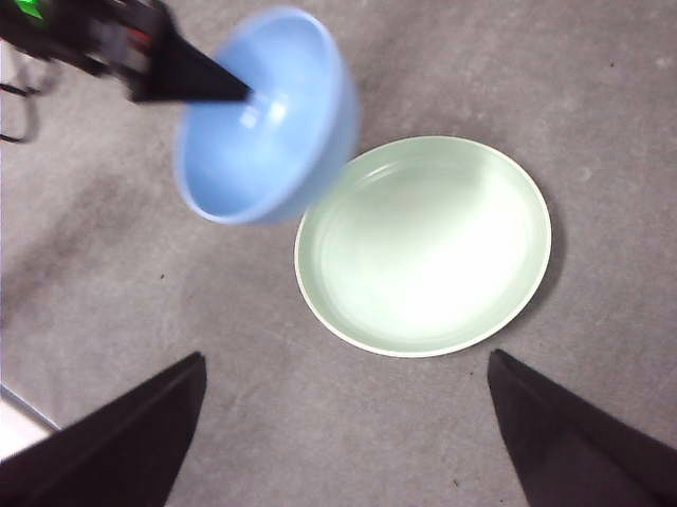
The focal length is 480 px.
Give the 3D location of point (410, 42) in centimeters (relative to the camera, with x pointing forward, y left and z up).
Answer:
(52.9, -7.1, 23.2)

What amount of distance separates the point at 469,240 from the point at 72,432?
0.337 metres

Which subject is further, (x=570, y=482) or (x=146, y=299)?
(x=146, y=299)

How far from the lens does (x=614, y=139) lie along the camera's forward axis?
399 millimetres

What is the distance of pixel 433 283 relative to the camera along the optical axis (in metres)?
0.375

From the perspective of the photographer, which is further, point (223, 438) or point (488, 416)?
point (223, 438)

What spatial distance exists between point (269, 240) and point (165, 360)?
0.452 ft

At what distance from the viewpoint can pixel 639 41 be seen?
0.443 meters

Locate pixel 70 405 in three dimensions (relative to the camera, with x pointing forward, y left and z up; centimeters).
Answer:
(41.5, 23.9, -13.3)

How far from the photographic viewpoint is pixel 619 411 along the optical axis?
0.301m

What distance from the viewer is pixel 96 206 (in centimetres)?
53.2

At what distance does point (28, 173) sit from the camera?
0.598m

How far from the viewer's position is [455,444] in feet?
1.041

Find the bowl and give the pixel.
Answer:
(266, 117)

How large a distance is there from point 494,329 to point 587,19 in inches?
13.75

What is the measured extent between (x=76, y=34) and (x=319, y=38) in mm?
149

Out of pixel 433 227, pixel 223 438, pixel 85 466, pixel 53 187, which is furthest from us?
pixel 53 187

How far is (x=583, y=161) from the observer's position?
1.303 feet

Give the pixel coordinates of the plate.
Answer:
(434, 248)
